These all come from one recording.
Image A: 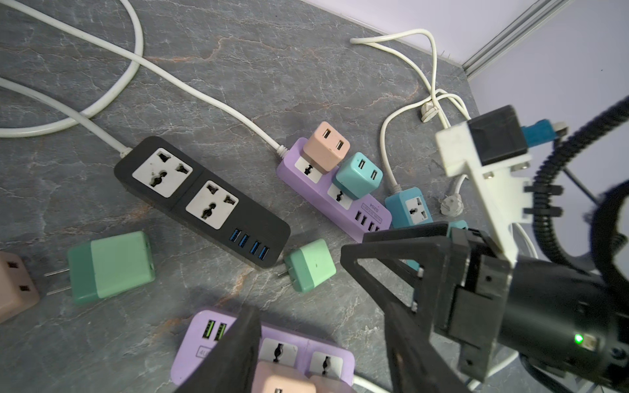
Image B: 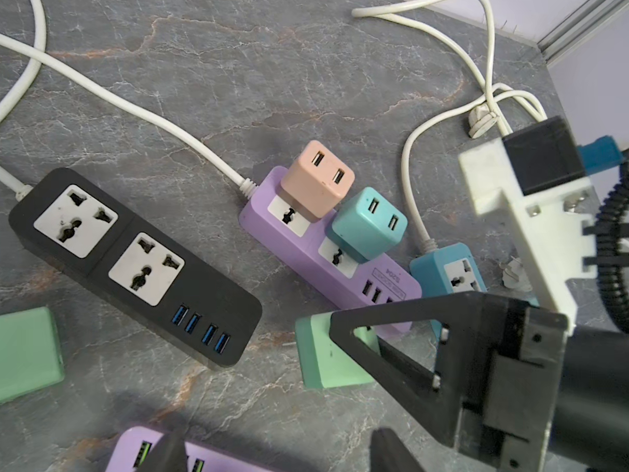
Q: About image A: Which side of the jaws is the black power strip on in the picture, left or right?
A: left
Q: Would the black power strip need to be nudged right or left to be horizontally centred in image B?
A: right
